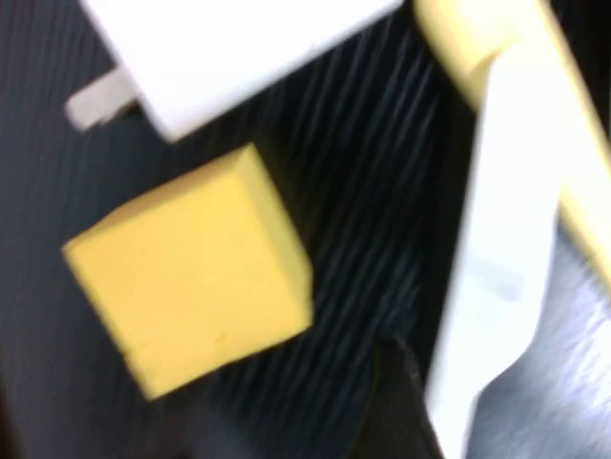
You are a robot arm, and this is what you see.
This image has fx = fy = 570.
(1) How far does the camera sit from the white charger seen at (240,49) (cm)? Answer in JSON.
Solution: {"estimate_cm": 11.4}
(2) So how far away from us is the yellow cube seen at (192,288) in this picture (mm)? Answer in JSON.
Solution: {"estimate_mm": 118}
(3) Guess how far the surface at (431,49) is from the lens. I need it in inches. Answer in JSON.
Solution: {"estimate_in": 5.4}
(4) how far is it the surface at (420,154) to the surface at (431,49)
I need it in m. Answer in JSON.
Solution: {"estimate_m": 0.025}
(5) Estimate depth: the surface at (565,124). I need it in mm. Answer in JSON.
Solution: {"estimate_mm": 131}
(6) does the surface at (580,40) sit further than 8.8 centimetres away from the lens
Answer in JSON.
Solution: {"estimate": true}
